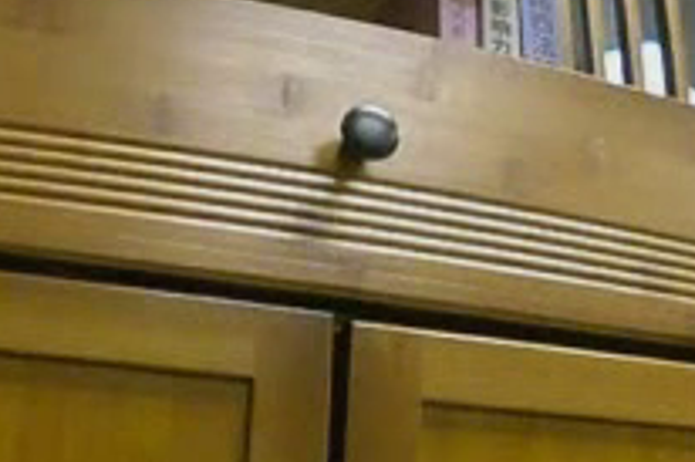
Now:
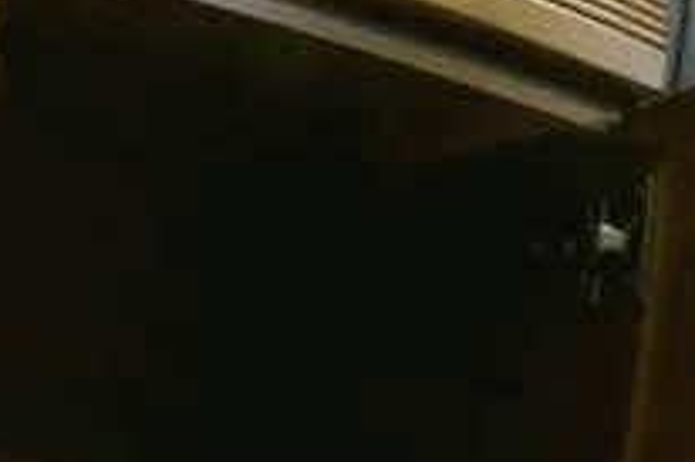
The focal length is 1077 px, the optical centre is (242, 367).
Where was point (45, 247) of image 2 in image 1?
out of view
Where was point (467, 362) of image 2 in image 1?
out of view
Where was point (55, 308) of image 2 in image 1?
out of view
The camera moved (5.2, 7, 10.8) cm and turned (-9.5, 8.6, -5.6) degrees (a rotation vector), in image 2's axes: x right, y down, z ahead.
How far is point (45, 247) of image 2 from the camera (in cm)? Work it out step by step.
Same point in image 1: out of view, so can't triangulate
Estimated depth ≈ 62.6 cm
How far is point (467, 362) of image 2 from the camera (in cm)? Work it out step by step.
Same point in image 1: out of view, so can't triangulate
Estimated depth ≈ 51.3 cm
